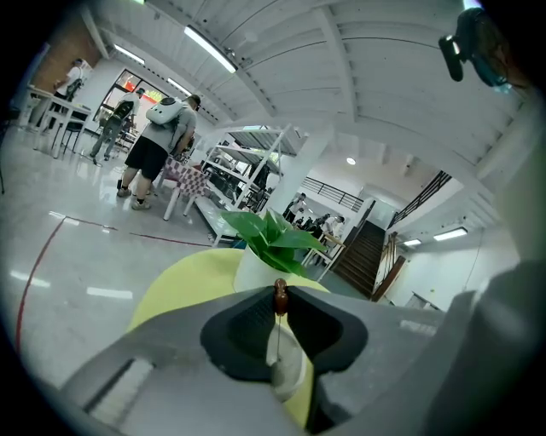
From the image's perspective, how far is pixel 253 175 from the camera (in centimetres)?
158.4

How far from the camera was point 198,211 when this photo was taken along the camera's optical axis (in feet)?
7.49

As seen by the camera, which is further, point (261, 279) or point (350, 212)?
point (350, 212)

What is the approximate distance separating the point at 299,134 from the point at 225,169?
204.82 inches

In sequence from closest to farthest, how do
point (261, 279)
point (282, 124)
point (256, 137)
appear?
1. point (261, 279)
2. point (256, 137)
3. point (282, 124)

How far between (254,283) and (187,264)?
0.474ft

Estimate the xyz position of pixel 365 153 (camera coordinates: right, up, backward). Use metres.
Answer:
(4.152, 3.081, -4.870)

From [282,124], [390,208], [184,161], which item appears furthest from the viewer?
[390,208]

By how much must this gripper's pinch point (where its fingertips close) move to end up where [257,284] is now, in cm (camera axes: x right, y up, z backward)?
(-3.7, -4.8, -7.8)

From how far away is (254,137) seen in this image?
214.9 cm

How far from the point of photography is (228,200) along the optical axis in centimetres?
178.9

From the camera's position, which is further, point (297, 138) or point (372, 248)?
point (297, 138)

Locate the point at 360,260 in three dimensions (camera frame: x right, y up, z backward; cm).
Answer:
(240.3, -114.5, -319.4)

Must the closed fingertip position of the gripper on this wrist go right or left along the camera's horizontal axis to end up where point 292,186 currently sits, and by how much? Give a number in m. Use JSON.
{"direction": "right", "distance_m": 0.237}

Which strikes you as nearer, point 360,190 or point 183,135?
point 183,135

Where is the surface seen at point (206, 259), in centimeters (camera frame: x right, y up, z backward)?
(-15.8, -9.0, -26.5)

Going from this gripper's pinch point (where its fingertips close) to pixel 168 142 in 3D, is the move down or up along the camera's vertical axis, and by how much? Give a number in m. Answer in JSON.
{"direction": "up", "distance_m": 0.943}

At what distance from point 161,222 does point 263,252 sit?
68.70 inches

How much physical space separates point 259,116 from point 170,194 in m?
2.86

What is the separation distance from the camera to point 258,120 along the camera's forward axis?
2.85 m

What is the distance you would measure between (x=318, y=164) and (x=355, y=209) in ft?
10.43

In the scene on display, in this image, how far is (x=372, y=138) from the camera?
55.54 inches

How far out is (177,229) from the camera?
140.0 cm

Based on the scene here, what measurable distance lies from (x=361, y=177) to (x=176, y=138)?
6.92m

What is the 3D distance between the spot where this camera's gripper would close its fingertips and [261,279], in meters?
0.09

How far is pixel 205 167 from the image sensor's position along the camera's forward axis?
2.69 meters

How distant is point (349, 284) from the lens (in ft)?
8.47
